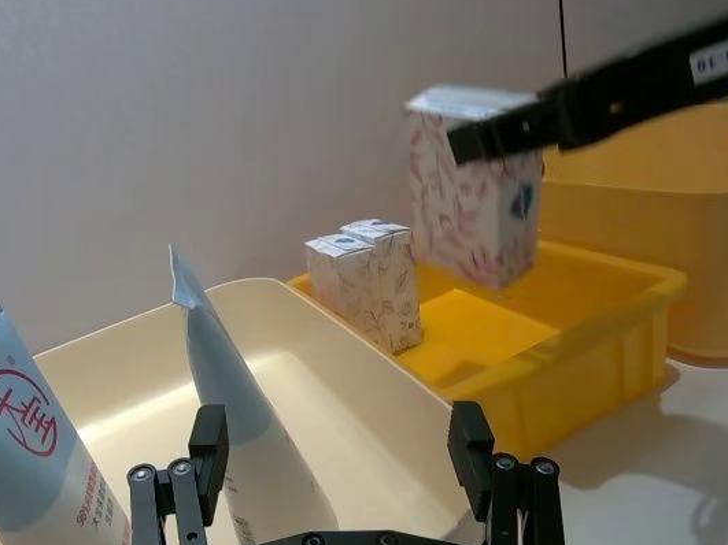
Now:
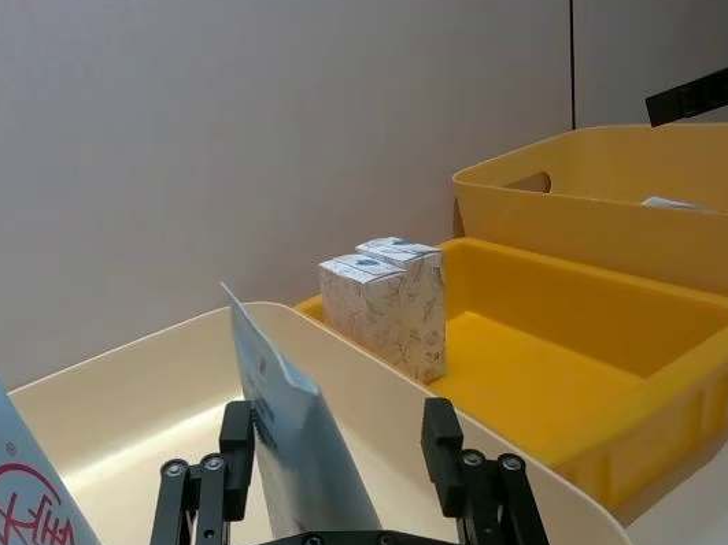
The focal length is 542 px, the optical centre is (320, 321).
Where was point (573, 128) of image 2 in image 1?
hidden
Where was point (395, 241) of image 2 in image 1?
[374, 222]
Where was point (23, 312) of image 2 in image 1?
[55, 285]
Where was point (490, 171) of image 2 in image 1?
hidden
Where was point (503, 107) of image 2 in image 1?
hidden
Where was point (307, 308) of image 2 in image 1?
[298, 284]
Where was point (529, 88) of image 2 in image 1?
[519, 78]
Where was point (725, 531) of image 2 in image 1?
[629, 470]
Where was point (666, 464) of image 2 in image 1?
[593, 416]
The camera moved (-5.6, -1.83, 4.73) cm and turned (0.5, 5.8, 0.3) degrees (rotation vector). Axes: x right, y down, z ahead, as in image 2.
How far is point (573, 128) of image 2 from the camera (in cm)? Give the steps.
In image 1: hidden, so can't triangulate
Depth by eye ≈ 55.1 cm
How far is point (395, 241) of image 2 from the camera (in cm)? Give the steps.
In image 1: (374, 222)
Lens distortion: small
Without the rotation = (374, 222) rotated by (-0.5, -5.8, -0.3) degrees = (318, 227)
Parallax in x = 318 − 395 = -77 px
Pixels from centre = 318 − 320 = -2 px
Depth = (focal length × move right − pixels from centre × move ahead) / parallax = (542 × (-5.6) − (-2) × 4.73) / (-77) = (-3035.2 − (-9.46)) / (-77) = -3025.74 / (-77) = 39.3 cm
